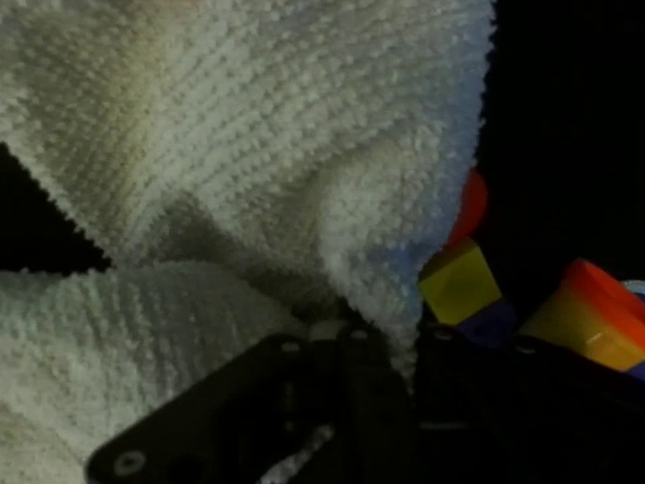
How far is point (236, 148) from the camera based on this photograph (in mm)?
128

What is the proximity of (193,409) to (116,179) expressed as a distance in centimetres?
7.9

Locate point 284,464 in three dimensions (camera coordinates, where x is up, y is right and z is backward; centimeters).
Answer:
(-5.3, -0.9, -11.6)

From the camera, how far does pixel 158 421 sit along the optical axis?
0.090 m

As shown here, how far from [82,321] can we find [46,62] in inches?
2.69

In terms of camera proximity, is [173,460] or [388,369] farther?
[388,369]

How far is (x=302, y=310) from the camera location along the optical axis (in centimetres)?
15.4

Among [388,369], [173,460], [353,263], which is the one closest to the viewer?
[173,460]

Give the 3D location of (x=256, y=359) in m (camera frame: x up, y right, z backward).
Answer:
(-0.027, -0.015, -0.113)

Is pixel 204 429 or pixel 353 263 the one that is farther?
pixel 353 263

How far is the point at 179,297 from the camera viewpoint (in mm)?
134

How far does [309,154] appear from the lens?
12.6cm

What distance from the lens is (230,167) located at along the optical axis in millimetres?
130

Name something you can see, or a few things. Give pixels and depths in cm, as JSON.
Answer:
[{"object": "towel", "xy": [268, 115], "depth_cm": 12.3}]

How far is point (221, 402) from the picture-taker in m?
0.096

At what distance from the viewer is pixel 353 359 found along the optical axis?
113 millimetres

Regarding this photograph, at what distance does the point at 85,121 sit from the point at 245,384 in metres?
0.086

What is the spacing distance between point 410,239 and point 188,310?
0.063m
